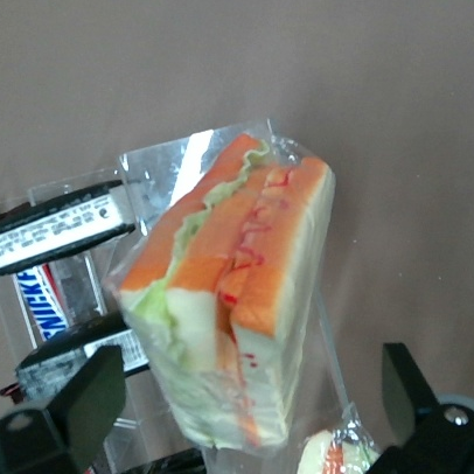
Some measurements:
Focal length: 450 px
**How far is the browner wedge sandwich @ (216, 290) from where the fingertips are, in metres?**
Approximately 0.052 m.

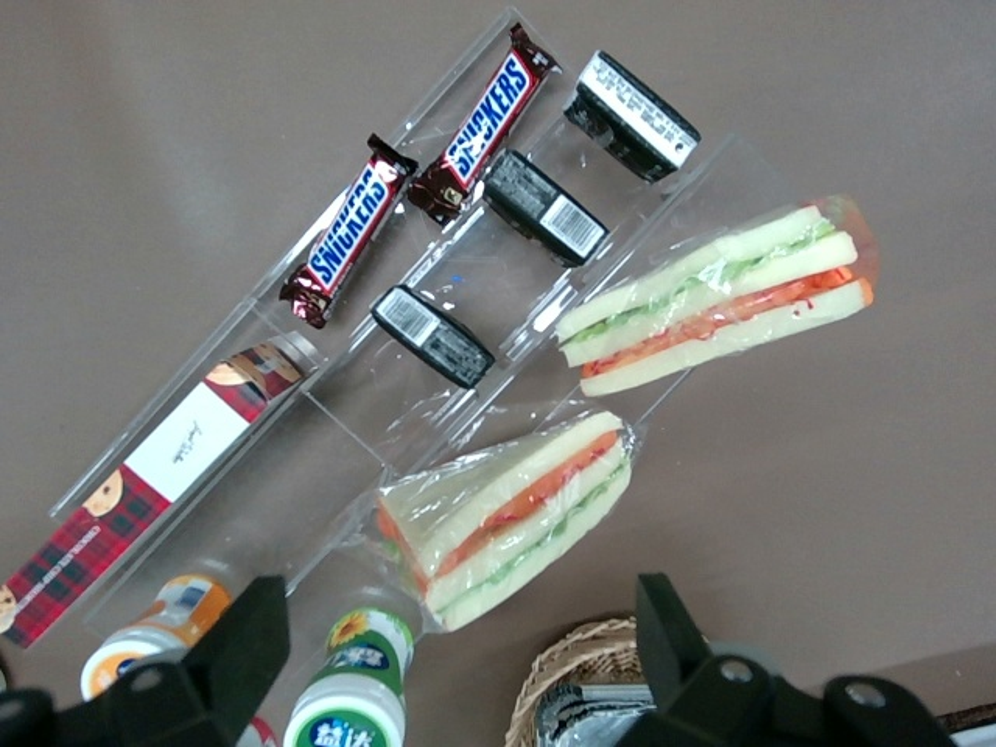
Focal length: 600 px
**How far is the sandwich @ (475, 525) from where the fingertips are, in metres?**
Approximately 0.101 m.

